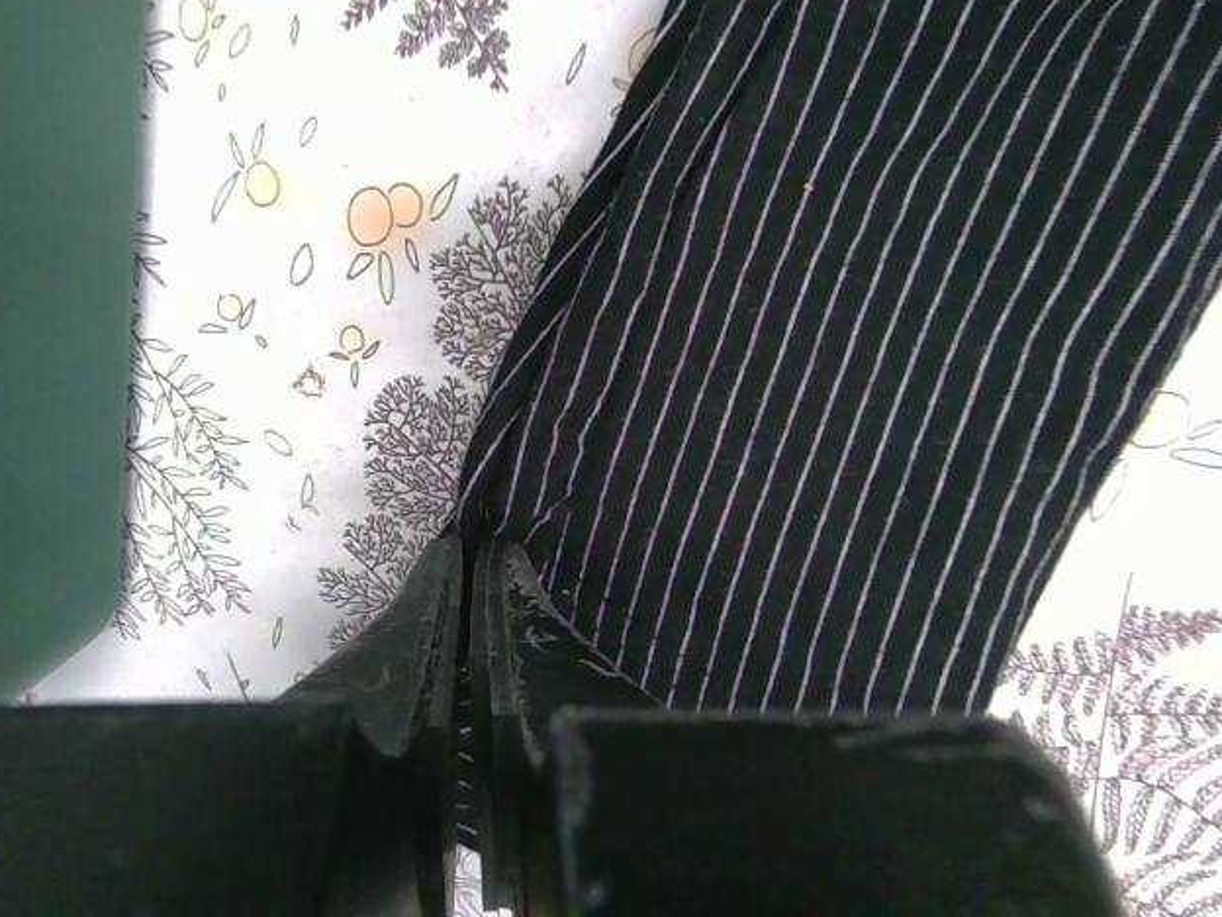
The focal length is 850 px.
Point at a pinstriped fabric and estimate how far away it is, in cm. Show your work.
Position in the image: (937, 171)
Edge pixels: (617, 126), (1137, 420)
Apparent size = sqrt((1137 - 617)**2 + (420 - 126)**2) = 597 px
Real size ~ 9.9 cm
Depth = focal length * real size / apparent size = 850 * 9.9 / 597 = 14.1 cm
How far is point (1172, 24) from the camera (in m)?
0.123
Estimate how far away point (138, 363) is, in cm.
18.8
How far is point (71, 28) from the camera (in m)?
0.144
